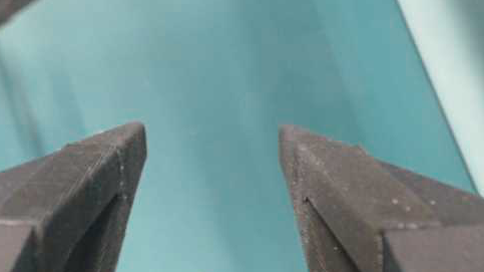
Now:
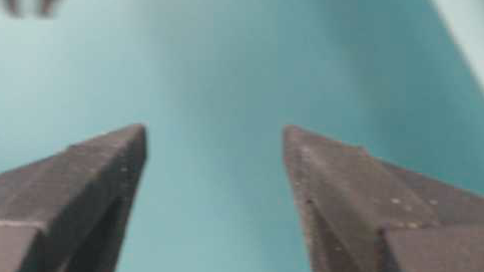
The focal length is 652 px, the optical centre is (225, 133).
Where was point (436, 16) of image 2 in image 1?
[391, 3]
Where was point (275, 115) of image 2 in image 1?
[242, 91]
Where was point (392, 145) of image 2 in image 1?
[346, 129]
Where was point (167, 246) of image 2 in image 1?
[135, 220]
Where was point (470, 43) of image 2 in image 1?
[421, 35]
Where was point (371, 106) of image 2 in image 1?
[330, 89]
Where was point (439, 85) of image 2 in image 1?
[390, 73]
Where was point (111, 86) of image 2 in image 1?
[81, 45]
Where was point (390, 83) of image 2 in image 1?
[347, 67]
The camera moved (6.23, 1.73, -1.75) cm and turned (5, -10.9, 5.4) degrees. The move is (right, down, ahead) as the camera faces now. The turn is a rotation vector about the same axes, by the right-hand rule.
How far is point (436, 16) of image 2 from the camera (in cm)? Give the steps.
Match in image 1: (391, 3)
Lens distortion: small
Corrected for the turn = (391, 3) rotated by (-5, 10.9, -5.4) degrees = (516, 33)
Shift in x = 516 - 436 = 80 px
Pixels from centre = 516 - 225 = 291 px
Depth = (focal length * move right - pixels from centre * move ahead) / shift = (652 * 6.23 - 291 * (-1.75)) / 80 = (4061.96 - (-509.25)) / 80 = 4571.21 / 80 = 57.1 cm
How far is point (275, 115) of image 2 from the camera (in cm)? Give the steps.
Match in image 1: (242, 91)
Lens distortion: small
Corrected for the turn = (242, 91) rotated by (-5, 10.9, -5.4) degrees = (367, 140)
Shift in x = 367 - 275 = 92 px
Pixels from centre = 367 - 225 = 142 px
Depth = (focal length * move right - pixels from centre * move ahead) / shift = (652 * 6.23 - 142 * (-1.75)) / 92 = (4061.96 - (-248.5)) / 92 = 4310.46 / 92 = 46.9 cm
